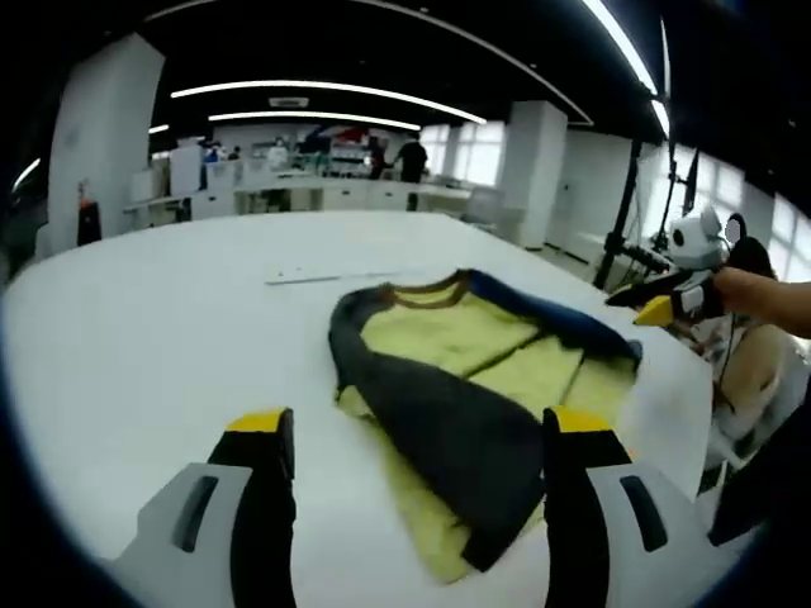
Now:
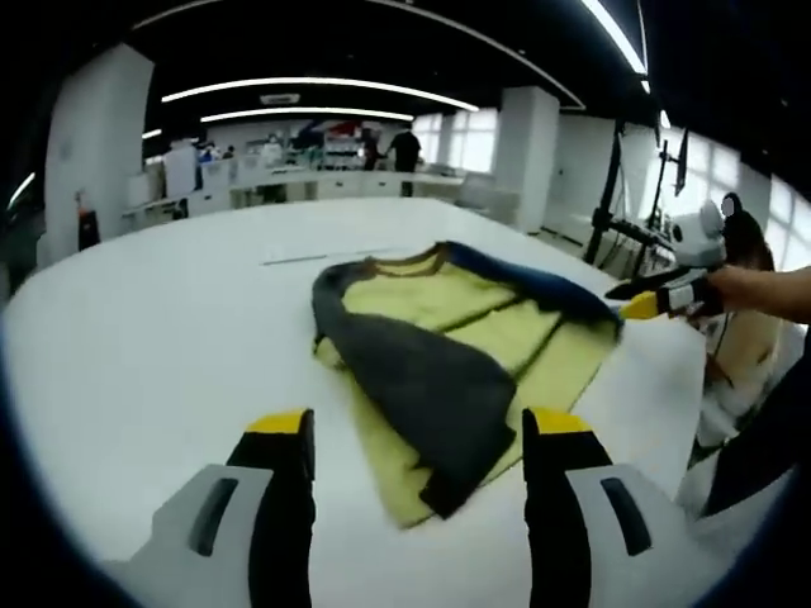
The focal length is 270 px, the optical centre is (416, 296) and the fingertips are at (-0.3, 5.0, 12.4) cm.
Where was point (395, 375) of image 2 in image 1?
[426, 426]
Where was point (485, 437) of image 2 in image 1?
[522, 490]
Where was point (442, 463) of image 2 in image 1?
[480, 522]
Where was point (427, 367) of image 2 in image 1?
[458, 417]
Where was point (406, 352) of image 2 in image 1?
[434, 401]
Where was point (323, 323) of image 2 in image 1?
[343, 364]
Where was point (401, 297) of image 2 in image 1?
[422, 332]
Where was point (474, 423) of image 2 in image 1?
[510, 480]
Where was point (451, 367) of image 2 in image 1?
[482, 418]
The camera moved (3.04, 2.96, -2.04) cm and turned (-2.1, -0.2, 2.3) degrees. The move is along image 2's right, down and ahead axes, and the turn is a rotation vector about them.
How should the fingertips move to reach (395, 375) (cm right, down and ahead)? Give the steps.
Match in image 1: (426, 426)
Lens distortion: too large to triangulate
Estimated depth ≈ 19.0 cm
Right of the camera = (x − centre x) × depth / focal length = (395 − 416) × 19.0 / 270 = -1.5 cm
Down from the camera = (y − centre y) × depth / focal length = (375 − 296) × 19.0 / 270 = 5.6 cm
Offset = (right, down, depth) − fingertips = (-1.5, 5.6, 19.0) − (-0.3, 5.0, 12.4) = (-1.2, 0.6, 6.6) cm
Between the fingers? no
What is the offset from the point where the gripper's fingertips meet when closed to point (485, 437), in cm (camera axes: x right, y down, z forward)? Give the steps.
Match in image 1: (522, 490)
Lens distortion: too large to triangulate
Estimated depth ≈ 15.6 cm
Right of the camera ≈ 4.6 cm
Down from the camera ≈ 9.3 cm
Offset = (right, down, depth) − fingertips = (4.6, 9.3, 15.6) − (-0.3, 5.0, 12.4) = (4.9, 4.3, 3.2) cm
Between the fingers? no
